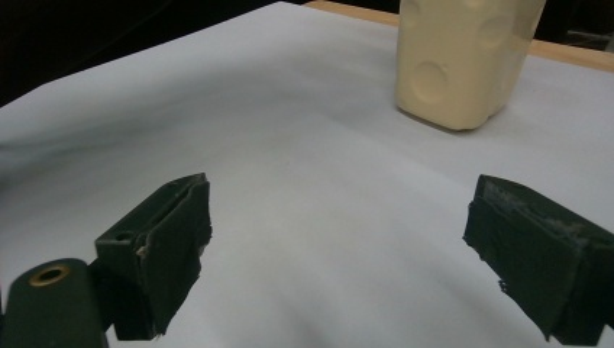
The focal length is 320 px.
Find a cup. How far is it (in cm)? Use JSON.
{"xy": [465, 38], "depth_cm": 20.7}
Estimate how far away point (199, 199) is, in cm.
8.4
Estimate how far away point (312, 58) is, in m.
0.402
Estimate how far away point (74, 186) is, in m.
0.269
